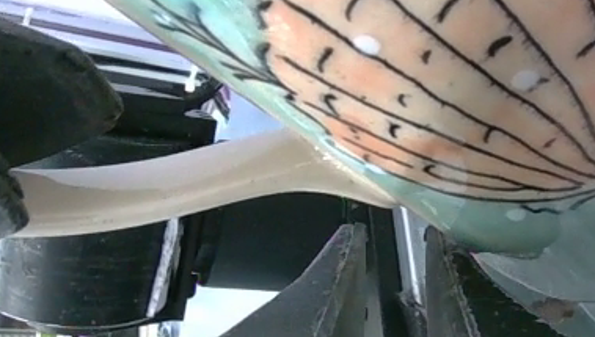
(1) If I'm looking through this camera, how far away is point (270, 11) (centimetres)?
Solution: Looks like 7.5 cm.
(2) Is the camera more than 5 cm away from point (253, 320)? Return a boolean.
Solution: True
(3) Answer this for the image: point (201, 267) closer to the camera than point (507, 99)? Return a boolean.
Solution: False
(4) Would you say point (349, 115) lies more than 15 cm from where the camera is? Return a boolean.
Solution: False
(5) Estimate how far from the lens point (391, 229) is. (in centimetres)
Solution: Approximately 27.3 cm.
